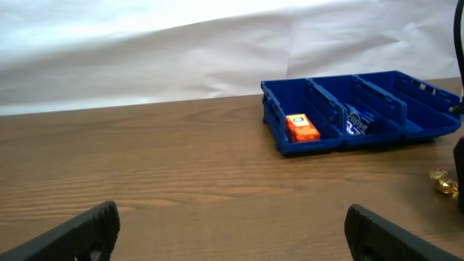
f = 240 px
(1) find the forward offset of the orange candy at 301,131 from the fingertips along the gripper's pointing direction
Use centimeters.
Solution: 27.9cm
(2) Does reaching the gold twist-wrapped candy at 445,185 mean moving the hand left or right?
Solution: Right
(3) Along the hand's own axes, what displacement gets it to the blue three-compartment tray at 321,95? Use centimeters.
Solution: Right by 14.4cm / down by 5.4cm / forward by 33.7cm
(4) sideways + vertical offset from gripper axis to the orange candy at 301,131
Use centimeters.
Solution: Right by 10.4cm / down by 9.8cm
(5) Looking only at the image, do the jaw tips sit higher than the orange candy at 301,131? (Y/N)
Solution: N
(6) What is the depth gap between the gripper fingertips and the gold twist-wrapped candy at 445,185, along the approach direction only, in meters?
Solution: 0.193m
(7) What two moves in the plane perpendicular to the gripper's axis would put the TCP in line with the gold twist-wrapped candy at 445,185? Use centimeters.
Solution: Right by 27.9cm / down by 12.9cm
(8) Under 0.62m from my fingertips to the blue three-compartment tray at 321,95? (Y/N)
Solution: Y
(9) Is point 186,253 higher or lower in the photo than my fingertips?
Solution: Lower
